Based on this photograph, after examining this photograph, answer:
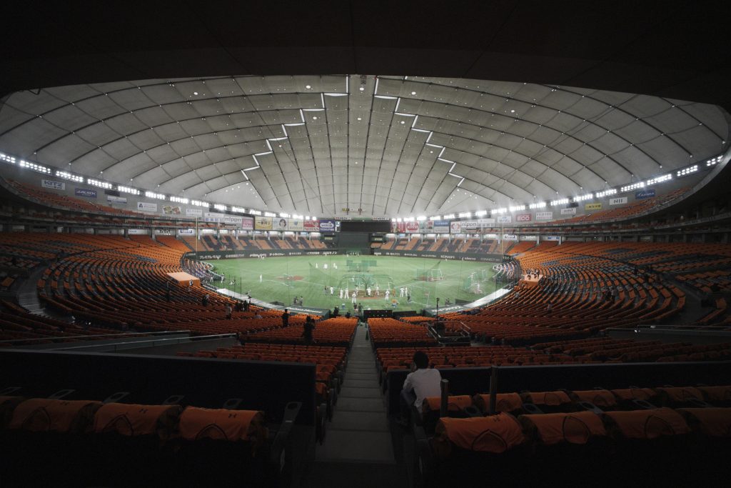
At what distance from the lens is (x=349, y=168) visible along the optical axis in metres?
52.7

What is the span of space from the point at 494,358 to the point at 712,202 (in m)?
34.6

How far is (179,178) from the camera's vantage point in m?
45.6

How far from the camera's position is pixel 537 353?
7195 millimetres

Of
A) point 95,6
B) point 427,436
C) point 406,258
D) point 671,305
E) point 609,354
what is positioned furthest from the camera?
point 406,258

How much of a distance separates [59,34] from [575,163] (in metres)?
47.7

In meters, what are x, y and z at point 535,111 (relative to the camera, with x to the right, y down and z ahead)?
(17.71, -13.81, 28.83)

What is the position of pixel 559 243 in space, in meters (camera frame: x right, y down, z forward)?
(34.27, -0.13, 49.00)

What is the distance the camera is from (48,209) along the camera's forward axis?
31438 millimetres

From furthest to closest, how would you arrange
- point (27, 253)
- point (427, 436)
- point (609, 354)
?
point (27, 253)
point (609, 354)
point (427, 436)

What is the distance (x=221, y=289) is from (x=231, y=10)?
27383mm

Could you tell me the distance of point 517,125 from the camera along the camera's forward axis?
106 feet

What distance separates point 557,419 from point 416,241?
72894 millimetres

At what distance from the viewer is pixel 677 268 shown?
68.1 ft

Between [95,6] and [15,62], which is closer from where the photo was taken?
[95,6]

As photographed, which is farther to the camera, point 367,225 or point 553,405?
point 367,225

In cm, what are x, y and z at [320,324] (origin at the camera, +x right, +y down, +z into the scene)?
(-253, 446, 1547)

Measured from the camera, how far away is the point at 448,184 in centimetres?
5466

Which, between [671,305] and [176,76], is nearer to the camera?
[176,76]

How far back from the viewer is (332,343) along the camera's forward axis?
921 cm

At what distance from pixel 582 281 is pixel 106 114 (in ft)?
153

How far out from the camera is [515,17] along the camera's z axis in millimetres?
3736

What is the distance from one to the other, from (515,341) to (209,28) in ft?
36.2
